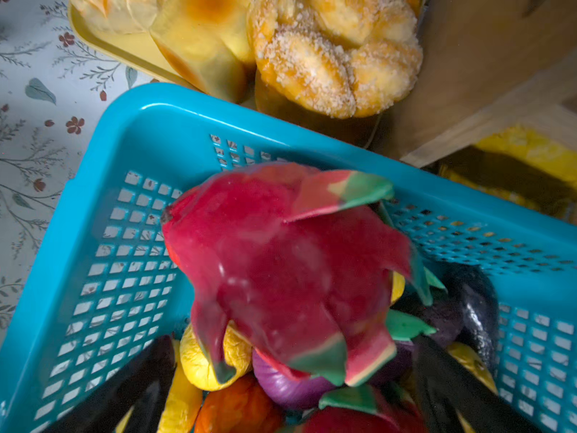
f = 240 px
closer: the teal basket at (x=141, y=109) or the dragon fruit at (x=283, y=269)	the dragon fruit
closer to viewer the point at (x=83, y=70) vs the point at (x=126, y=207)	the point at (x=126, y=207)
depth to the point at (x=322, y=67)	14.1 centimetres
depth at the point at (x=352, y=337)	10.0 centimetres
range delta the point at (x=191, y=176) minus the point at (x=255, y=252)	9.9 centimetres
